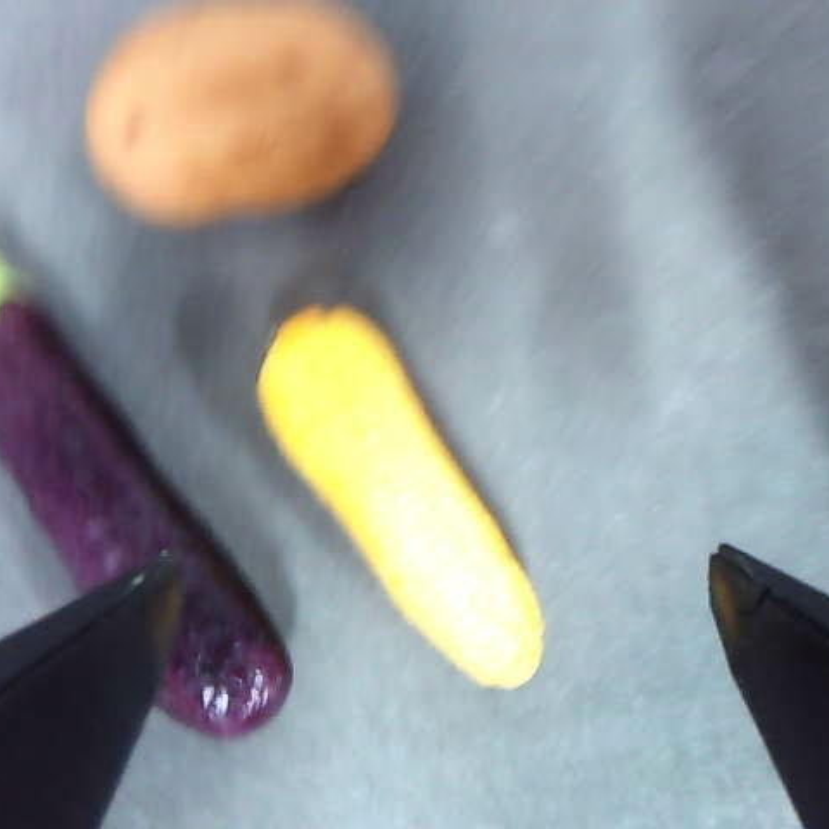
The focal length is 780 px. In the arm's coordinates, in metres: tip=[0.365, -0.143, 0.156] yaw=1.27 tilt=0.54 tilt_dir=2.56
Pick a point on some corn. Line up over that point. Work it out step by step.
Corn: at (398, 493)
Spot straight below the gripper: (391, 561)
Gap right in the image ≈ 0.001 m
Gap up in the image ≈ 0.019 m
Image right, in the arm's axes = (cos(yaw), sin(yaw)) = (cos(1.27), sin(1.27)) = (0.296, 0.955)
Image up, in the arm's axes = (-sin(yaw), cos(yaw)) = (-0.955, 0.296)
Move = gap right × image right + gap up × image up = 0.001 × (0.296, 0.955) + 0.019 × (-0.955, 0.296) = (-0.018, 0.007) m
Target = tip + move = (0.365, -0.143) + (-0.018, 0.007) = (0.347, -0.136) m
Length of the move = √((-0.018)² + 0.007²) = 0.019 m
Already lined up (within 0.02 m)? 0.019 < 0.02, so yes
